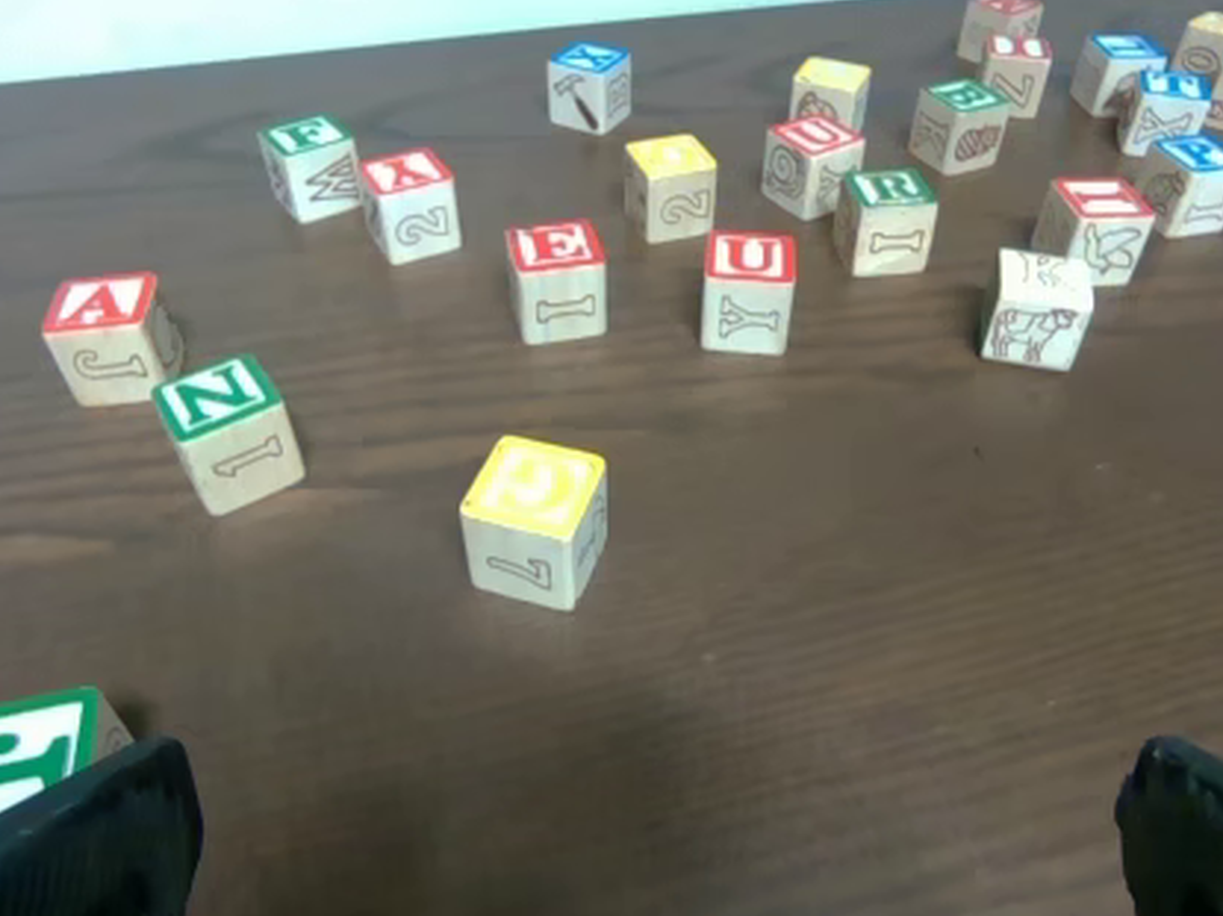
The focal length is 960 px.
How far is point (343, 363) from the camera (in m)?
0.33
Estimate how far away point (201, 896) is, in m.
0.20
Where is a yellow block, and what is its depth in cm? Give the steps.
Location: (534, 522)
Edges: (513, 599), (553, 442)
Size in pixels = √((553 − 513)² + (599 − 442)²) = 162 px
Physical size ≈ 4.3 cm
Depth = focal length × physical size / size in pixels = 960 × 4.3 / 162 = 25.5 cm
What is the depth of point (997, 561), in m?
0.27
